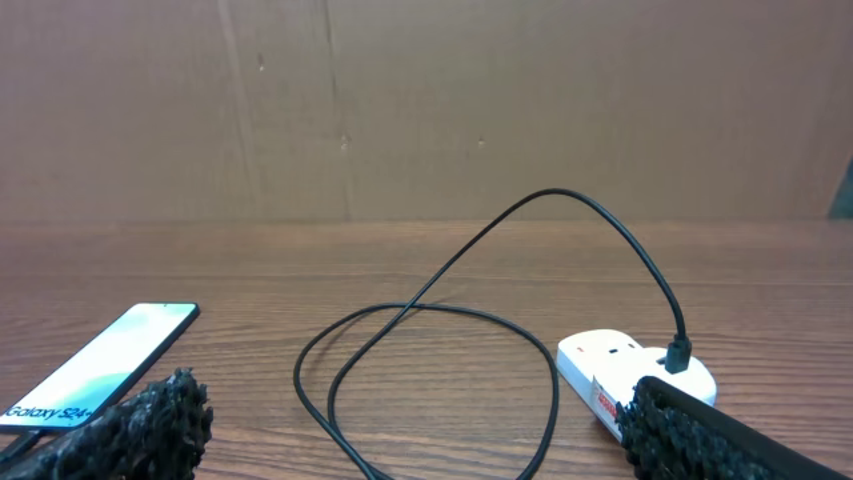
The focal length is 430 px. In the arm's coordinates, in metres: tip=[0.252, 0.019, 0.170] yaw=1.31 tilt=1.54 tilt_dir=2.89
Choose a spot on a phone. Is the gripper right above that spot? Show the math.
Phone: pixel (99, 374)
Going straight down, the gripper lands: below the picture
Gap right in the picture ≈ -0.282 m
Gap up in the picture ≈ 0.199 m
Picture right, in the arm's axes = (cos(yaw), sin(yaw)) = (cos(1.31), sin(1.31)) = (0.258, 0.966)
Picture up, in the arm's axes = (-sin(yaw), cos(yaw)) = (-0.966, 0.258)
Move = gap right × picture right + gap up × picture up = -0.282 × (0.258, 0.966) + 0.199 × (-0.966, 0.258) = (-0.265, -0.221) m
Target = tip + move = (0.252, 0.019) + (-0.265, -0.221) = (-0.013, -0.202) m
Distance to move = √((-0.265)² + (-0.221)²) = 0.345 m
Lined up (within 0.02 m)? 0.345 ≥ 0.02, so no
